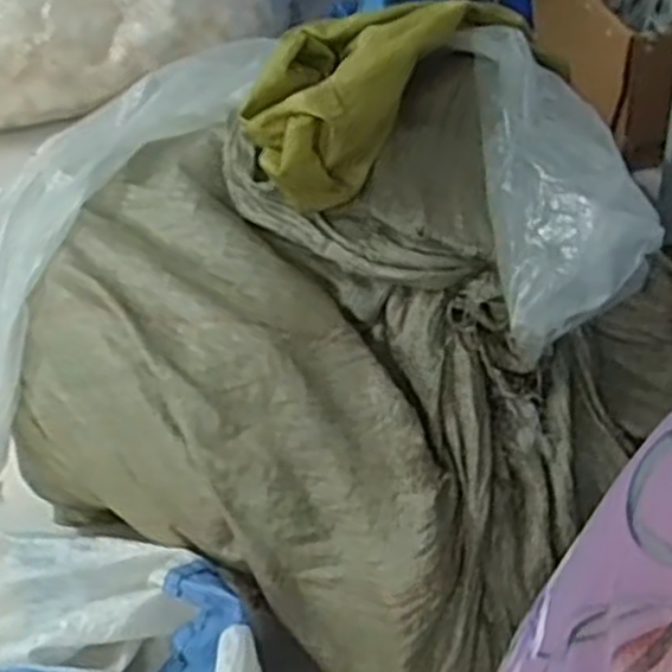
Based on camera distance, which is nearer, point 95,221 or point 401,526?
point 401,526

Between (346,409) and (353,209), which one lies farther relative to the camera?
(353,209)

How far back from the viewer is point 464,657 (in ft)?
2.96

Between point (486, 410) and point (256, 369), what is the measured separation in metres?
0.25

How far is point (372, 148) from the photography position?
976 mm

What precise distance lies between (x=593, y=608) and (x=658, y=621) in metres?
0.02

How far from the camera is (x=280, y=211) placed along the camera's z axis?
104.1 cm

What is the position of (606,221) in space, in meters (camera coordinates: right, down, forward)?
(0.267, -0.113, 0.857)

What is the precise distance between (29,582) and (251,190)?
49.8cm

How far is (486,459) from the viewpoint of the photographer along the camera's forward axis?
938mm

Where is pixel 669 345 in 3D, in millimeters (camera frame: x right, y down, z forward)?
(395, 12, 1028)

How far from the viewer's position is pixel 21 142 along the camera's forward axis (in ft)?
6.61

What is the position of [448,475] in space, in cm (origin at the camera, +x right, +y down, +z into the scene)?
(11.8, 14.5, 92.9)

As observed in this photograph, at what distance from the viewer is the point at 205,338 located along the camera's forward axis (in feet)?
3.06

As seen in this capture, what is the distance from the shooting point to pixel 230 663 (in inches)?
32.77

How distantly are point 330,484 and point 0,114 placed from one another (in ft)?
4.51

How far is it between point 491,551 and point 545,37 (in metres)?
1.10

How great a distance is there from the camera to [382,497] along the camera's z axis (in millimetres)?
911

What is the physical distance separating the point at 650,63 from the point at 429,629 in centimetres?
104.6

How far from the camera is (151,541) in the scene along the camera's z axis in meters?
1.01
